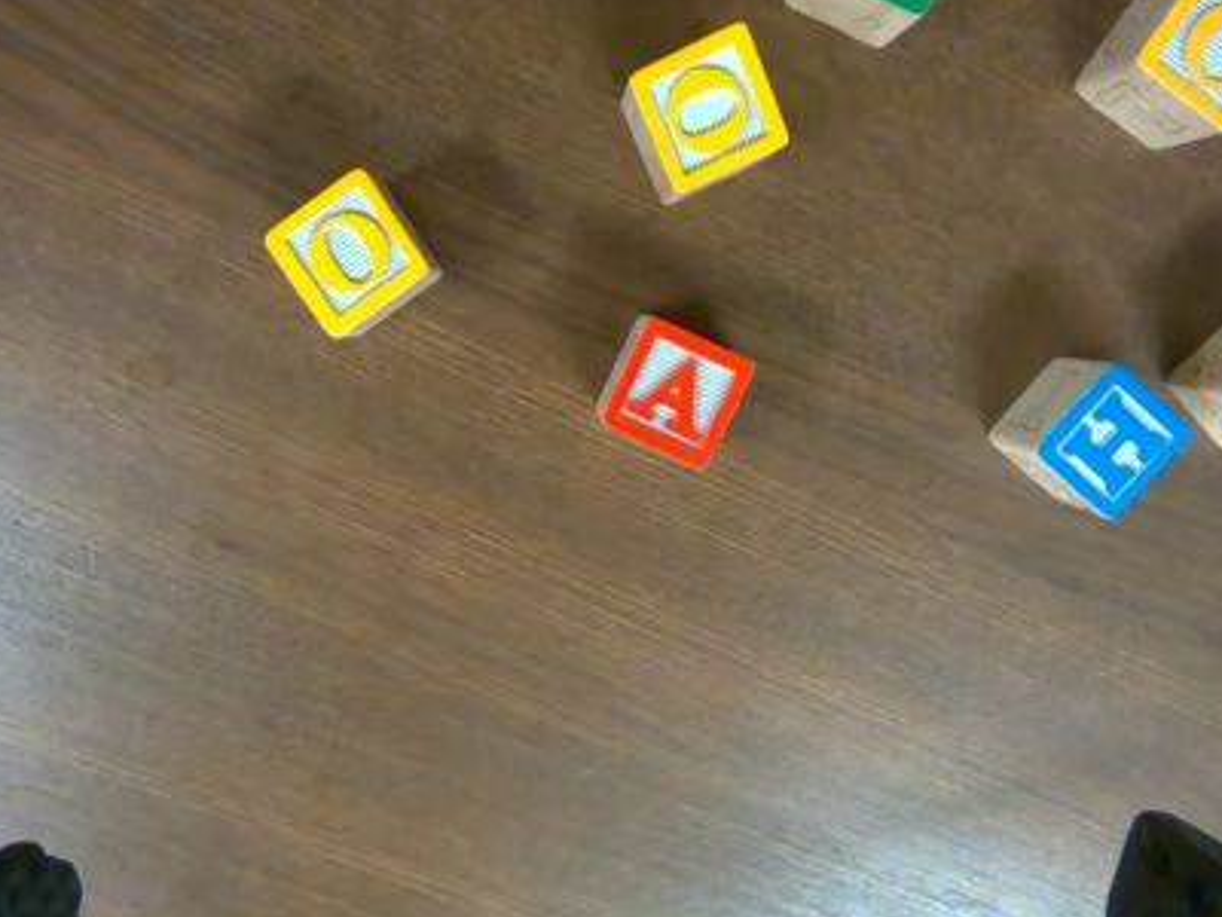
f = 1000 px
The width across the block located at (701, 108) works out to 3.3 centimeters.
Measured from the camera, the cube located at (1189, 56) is 23.3 centimeters away.
